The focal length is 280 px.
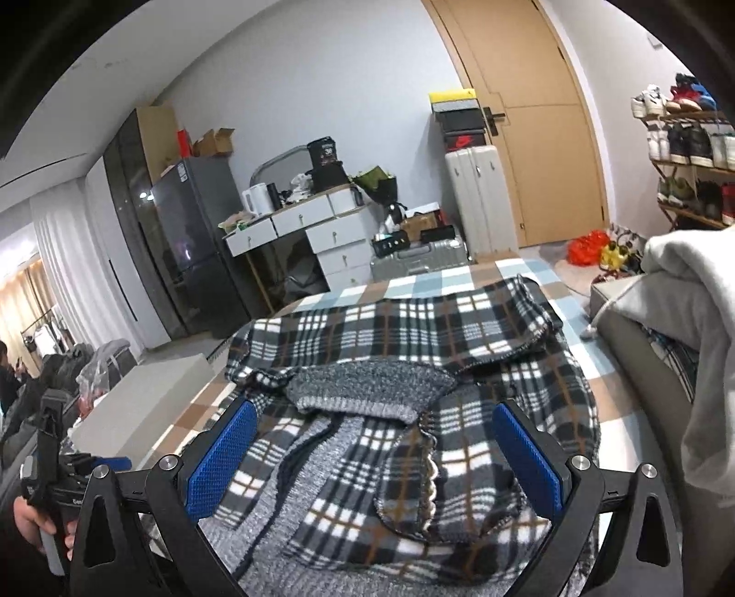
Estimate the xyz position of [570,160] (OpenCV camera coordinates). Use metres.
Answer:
(1.325, -1.081, 1.373)

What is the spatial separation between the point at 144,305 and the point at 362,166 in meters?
2.523

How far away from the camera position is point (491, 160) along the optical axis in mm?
1150

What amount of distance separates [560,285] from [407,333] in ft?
0.985

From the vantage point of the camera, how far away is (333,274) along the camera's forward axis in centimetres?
165.0

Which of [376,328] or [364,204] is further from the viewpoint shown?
[364,204]

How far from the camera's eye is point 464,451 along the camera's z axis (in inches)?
8.30

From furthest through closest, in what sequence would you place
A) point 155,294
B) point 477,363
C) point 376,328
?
point 155,294 > point 376,328 > point 477,363

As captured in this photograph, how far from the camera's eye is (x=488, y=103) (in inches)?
52.68

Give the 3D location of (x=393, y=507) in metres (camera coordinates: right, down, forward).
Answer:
(0.013, 0.145, 0.183)

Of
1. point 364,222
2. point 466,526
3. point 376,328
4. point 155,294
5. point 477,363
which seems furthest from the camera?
point 155,294

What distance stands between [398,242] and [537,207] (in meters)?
1.144

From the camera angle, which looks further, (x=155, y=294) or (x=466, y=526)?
(x=155, y=294)

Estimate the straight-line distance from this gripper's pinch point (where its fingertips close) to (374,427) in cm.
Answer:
16.5

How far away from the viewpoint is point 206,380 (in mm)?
503

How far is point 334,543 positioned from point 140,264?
9.911 ft

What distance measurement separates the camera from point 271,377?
0.355 meters

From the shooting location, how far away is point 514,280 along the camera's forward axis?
34.5 centimetres

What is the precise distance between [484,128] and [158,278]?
2816 mm

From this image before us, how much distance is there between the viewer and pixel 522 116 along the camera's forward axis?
1.321 metres

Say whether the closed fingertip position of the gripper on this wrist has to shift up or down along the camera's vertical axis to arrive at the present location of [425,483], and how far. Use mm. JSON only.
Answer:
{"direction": "down", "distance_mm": 93}

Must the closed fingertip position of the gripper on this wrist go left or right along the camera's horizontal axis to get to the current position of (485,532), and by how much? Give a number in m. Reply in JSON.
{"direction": "right", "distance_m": 0.070}

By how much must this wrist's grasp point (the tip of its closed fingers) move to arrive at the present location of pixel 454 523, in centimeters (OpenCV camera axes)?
(4.9, 9.7, 1.5)

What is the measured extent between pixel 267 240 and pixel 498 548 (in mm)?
1738

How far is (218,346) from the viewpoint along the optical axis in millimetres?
1894

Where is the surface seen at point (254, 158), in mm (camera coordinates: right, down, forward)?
(-933, -1222, 1770)

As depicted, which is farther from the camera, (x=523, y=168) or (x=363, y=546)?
(x=523, y=168)
